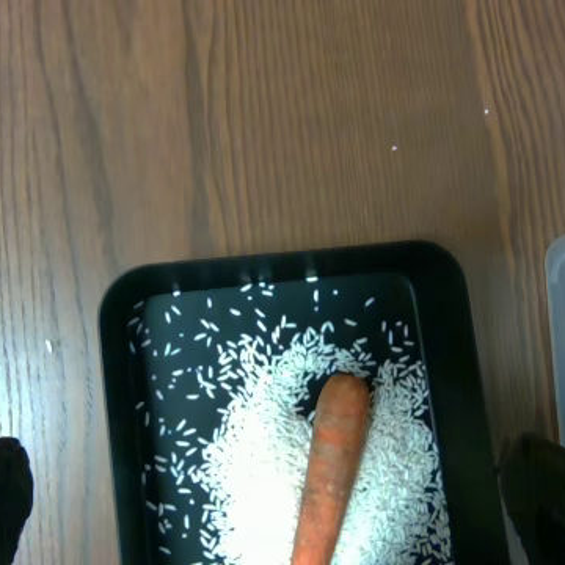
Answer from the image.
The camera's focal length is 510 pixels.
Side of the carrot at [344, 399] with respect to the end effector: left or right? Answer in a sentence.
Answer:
For alignment with the carrot at [344, 399], the direction of travel is right.
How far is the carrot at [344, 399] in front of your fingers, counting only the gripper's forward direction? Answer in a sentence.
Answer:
In the gripper's forward direction, the gap from the tips to the carrot at [344, 399] measures 14.1cm.
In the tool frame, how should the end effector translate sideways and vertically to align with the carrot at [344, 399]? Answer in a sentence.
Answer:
Aligning the claw with the carrot at [344, 399] in the gripper's own frame takes 4.3cm to the right and 9.8cm down.
